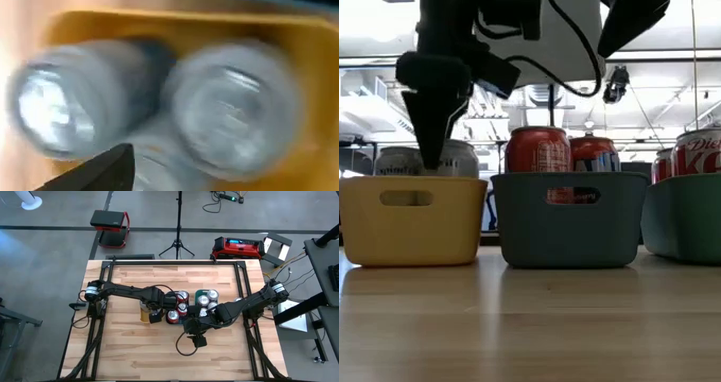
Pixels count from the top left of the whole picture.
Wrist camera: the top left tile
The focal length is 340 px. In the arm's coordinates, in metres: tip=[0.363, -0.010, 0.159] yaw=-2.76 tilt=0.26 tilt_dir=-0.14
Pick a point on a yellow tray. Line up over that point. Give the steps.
Yellow tray: at (318, 159)
Spot straight below the gripper: (259, 115)
Offset right in the image ≈ 0.039 m
Offset up in the image ≈ -0.065 m
Image right, in the arm's axes = (cos(yaw), sin(yaw)) = (cos(-2.76), sin(-2.76)) = (-0.928, -0.372)
Image up, in the arm's axes = (-sin(yaw), cos(yaw)) = (0.372, -0.928)
Move = offset right × image right + offset up × image up = 0.039 × (-0.928, -0.372) + (-0.065) × (0.372, -0.928) = (-0.060, 0.046) m
Goal = tip + move = (0.363, -0.010) + (-0.060, 0.046) = (0.303, 0.036) m
Distance to move = √((-0.060)² + 0.046²) = 0.076 m
Lined up to begin with (within 0.02 m)? 0.076 ≥ 0.02, so no
